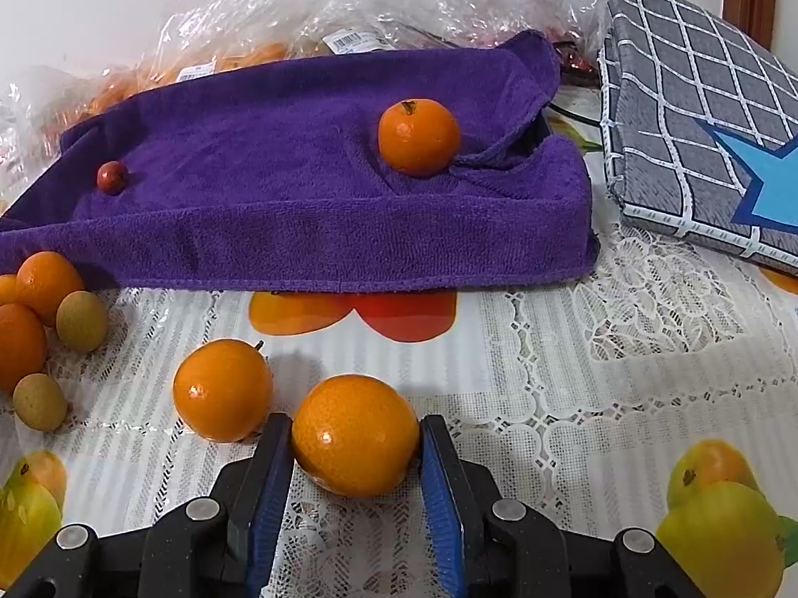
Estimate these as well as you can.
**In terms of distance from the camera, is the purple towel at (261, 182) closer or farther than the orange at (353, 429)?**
farther

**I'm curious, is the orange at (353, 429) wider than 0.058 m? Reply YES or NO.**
NO

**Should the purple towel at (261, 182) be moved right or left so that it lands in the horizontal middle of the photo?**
right

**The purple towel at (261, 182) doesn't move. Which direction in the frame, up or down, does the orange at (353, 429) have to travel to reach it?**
up

